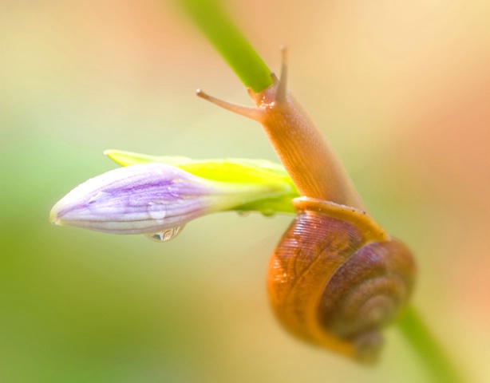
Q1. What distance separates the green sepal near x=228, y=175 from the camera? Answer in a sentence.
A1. The distance from the camera to the green sepal near x=228, y=175 is 94 millimeters.

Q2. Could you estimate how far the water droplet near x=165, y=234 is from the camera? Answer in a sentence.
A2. The estimated depth of the water droplet near x=165, y=234 from the camera is 93 millimeters.

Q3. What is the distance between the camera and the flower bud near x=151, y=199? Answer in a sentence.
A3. The camera depth at the flower bud near x=151, y=199 is 87 millimeters.

